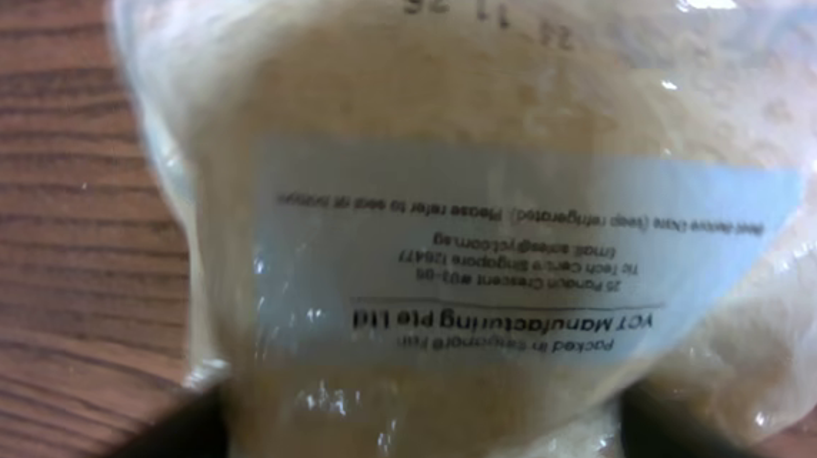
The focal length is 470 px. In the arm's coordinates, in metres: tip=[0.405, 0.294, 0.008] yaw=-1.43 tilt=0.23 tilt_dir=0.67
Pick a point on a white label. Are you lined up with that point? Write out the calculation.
White label: pixel (449, 254)
Where the gripper would land: (426, 401)
Gap right in the picture ~ 0.004 m
Gap up in the picture ~ 0.032 m
Picture right, in the arm's axes = (cos(yaw), sin(yaw)) = (cos(-1.43), sin(-1.43)) = (0.140, -0.990)
Picture up, in the arm's axes = (-sin(yaw), cos(yaw)) = (0.990, 0.140)
Move = gap right * picture right + gap up * picture up = 0.004 * (0.140, -0.990) + 0.032 * (0.990, 0.140) = (0.032, 0.001) m
New position = tip + move = (0.405, 0.294) + (0.032, 0.001) = (0.437, 0.295) m
Length of the move = sqrt(0.032**2 + 0.001**2) = 0.032 m
Lined up (within 0.02 m)? 0.032 >= 0.02, so no
